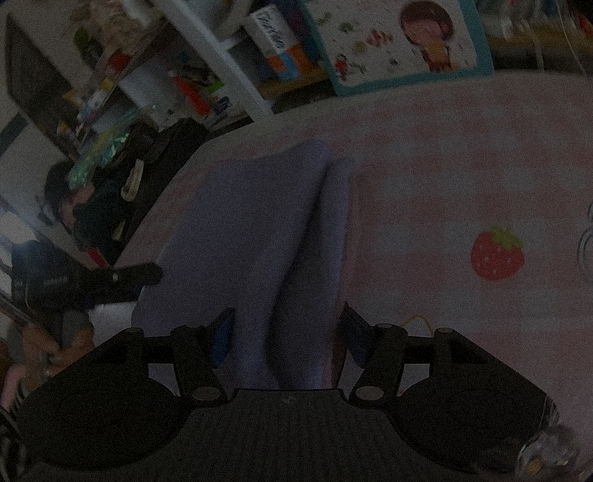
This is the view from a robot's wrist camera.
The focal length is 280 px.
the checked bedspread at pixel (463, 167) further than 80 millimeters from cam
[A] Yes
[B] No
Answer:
A
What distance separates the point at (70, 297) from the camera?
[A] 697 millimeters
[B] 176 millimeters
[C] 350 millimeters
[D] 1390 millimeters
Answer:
B
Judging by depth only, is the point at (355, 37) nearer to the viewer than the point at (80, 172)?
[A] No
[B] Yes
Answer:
B
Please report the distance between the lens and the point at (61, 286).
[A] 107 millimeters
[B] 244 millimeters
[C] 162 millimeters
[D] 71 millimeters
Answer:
C
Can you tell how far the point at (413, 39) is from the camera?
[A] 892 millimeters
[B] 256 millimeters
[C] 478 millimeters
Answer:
B
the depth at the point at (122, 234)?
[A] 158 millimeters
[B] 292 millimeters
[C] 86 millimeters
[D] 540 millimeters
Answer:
D
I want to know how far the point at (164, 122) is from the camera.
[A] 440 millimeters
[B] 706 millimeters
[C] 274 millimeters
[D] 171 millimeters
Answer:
B
